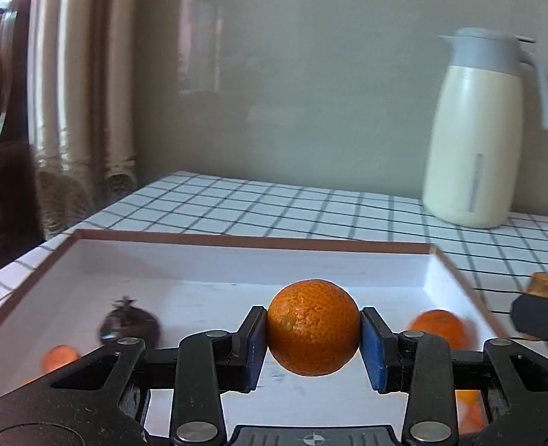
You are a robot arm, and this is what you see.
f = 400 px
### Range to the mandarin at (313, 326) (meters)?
I'd say 0.126 meters.

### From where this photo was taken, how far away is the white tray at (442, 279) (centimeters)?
30.4 centimeters.

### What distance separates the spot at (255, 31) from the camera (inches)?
Approximately 23.6 inches.

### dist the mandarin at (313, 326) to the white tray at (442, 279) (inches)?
The distance is about 8.6 inches.

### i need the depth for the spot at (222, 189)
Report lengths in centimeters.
It's roughly 60.3 centimeters from the lens.

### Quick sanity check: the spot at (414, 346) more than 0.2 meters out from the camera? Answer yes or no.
No

